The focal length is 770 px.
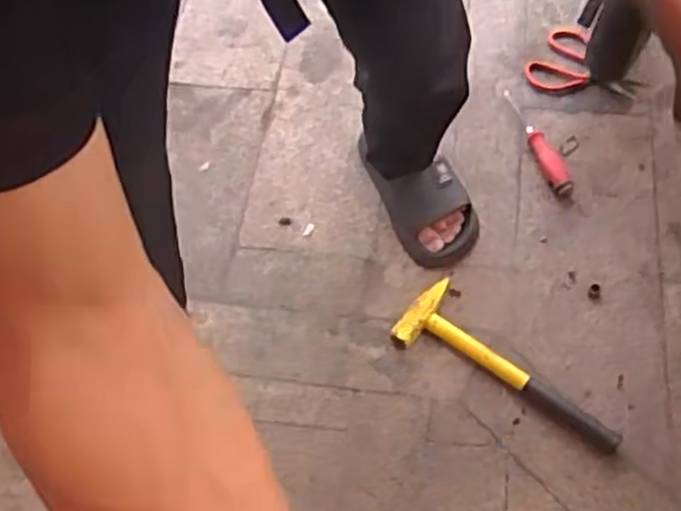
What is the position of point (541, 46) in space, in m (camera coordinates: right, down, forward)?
(0.322, -0.335, 1.210)

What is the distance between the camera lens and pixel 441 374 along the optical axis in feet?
3.179

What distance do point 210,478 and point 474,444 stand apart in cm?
64.5

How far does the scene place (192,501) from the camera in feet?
1.062

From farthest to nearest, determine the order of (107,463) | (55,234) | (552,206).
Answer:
(552,206) > (107,463) > (55,234)

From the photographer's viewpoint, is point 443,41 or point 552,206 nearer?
point 443,41

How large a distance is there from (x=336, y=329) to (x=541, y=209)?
13.40 inches

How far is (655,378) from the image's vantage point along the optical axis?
0.932m

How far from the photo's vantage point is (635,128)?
112.9 centimetres

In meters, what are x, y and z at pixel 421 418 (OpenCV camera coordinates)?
(0.101, 0.203, 0.944)

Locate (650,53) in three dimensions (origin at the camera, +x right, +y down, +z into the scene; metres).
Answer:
(0.483, -0.314, 1.163)

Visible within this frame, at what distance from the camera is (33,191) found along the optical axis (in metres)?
0.263

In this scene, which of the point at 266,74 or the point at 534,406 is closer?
the point at 534,406

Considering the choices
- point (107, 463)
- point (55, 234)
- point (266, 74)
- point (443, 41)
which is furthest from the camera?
point (266, 74)

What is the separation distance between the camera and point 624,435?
2.972ft

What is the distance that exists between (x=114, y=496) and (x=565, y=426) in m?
0.713

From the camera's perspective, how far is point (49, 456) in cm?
29.9

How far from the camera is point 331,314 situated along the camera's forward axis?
1027mm

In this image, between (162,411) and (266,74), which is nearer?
(162,411)

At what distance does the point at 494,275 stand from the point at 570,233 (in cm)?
12.9

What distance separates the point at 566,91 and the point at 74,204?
1022 mm

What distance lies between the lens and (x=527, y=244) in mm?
1050

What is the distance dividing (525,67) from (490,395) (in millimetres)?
543
